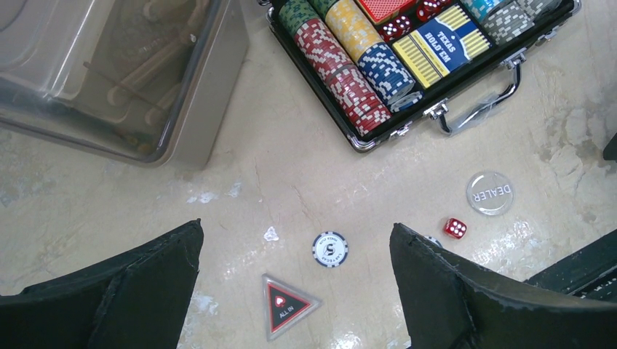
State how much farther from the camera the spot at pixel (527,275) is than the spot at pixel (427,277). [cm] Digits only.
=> 23.7
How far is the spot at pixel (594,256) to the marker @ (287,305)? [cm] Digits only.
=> 33.8
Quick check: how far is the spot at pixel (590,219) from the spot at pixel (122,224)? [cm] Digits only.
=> 54.0
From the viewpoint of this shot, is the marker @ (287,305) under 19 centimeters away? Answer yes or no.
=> no
